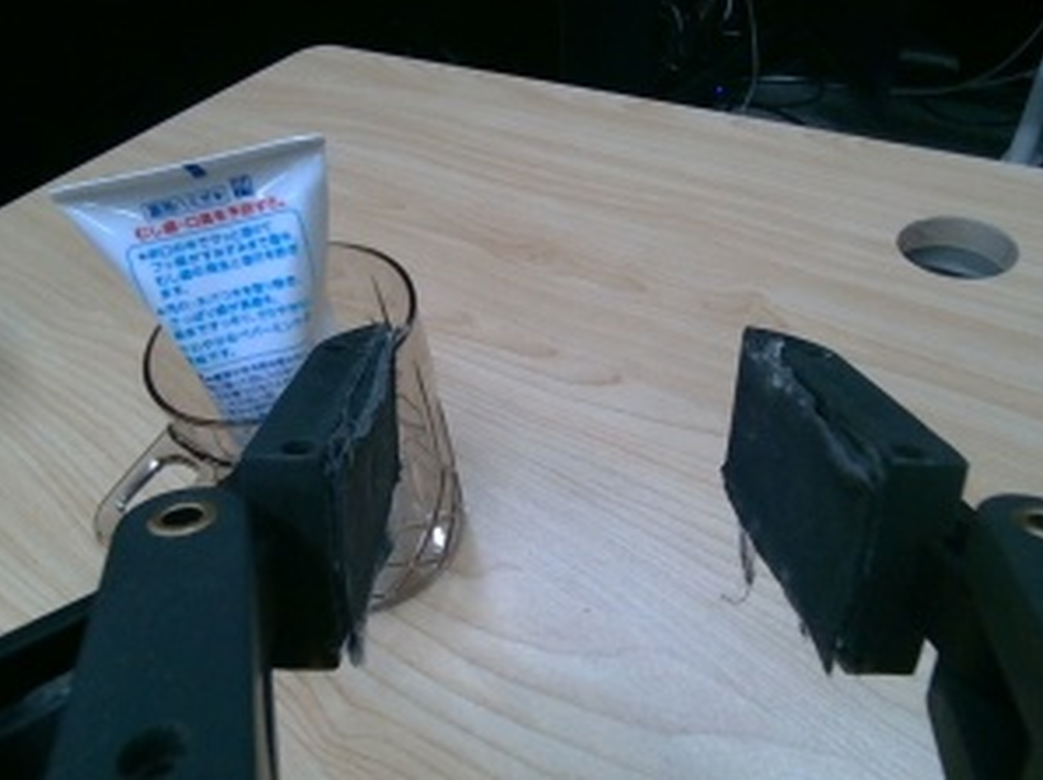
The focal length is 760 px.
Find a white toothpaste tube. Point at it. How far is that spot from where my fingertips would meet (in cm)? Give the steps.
Where the fingertips would meet: pixel (562, 404), depth ≈ 11.2 cm
White toothpaste tube: pixel (208, 229), depth ≈ 17.8 cm
Ahead = object depth − fingertip depth = 17.8 − 11.2 = 6.6 cm
Right of the fingertips ≈ -7.8 cm
Down from the fingertips ≈ -3.7 cm
Distance = √(ahead² + right² + down²) = √(6.6² + (-7.8)² + (-3.7)²) = 10.9 cm
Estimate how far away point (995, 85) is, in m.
1.648
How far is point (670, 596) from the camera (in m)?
0.244
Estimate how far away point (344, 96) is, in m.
0.577
